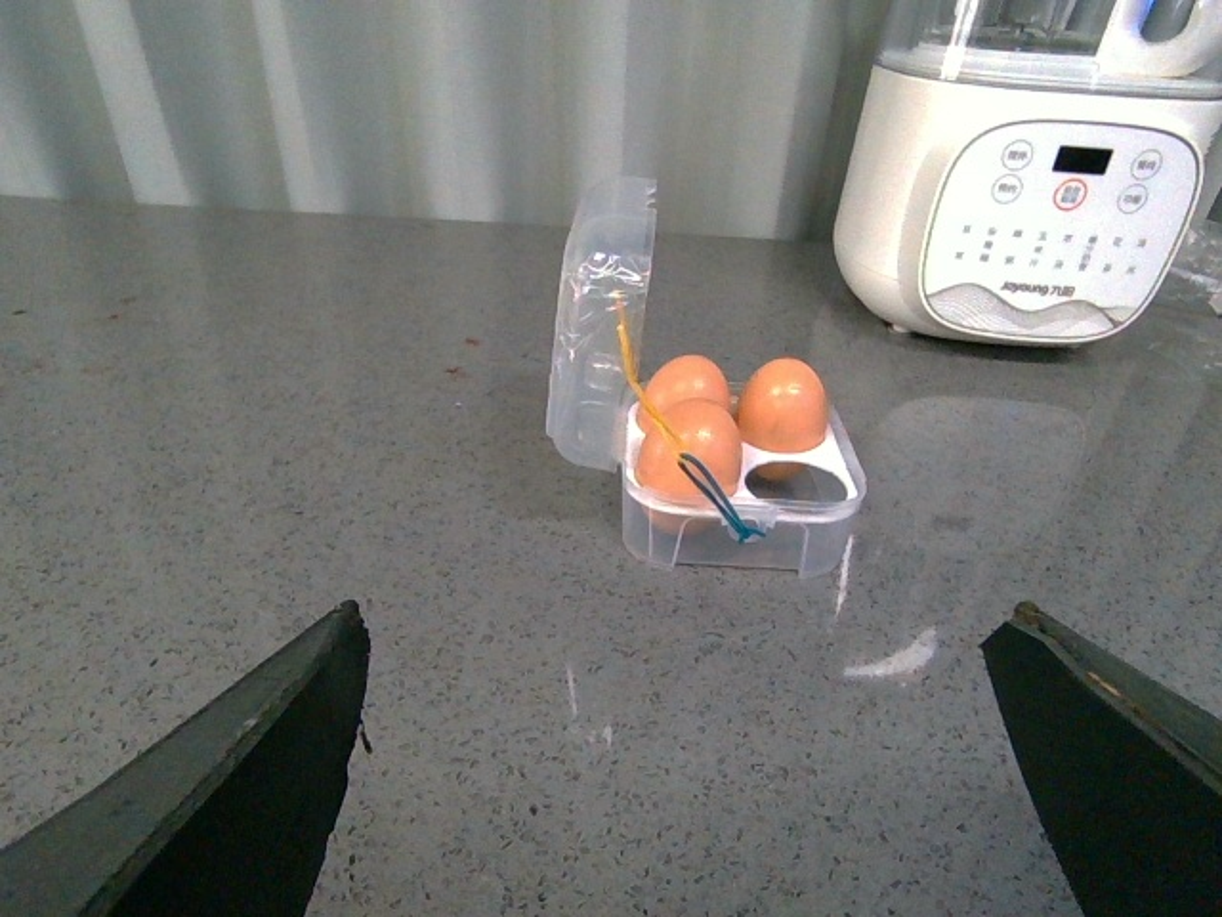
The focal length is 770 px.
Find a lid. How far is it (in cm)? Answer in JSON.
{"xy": [608, 253], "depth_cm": 26.0}
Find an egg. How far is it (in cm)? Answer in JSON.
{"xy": [690, 377], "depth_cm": 34.2}
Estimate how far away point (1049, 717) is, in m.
0.089
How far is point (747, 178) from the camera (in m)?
0.728
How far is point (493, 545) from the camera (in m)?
0.325
